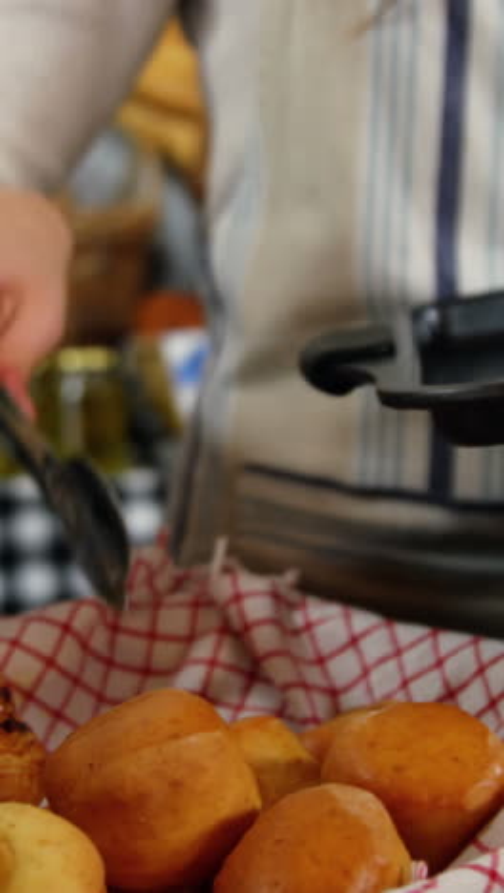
<question>In three-dimensional space, how far apart are the dark handle grip at column 346, row 357 and the baked bun at column 329, row 731? (in centimetres) Format: JSON</question>
<answer>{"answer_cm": 14.4}</answer>
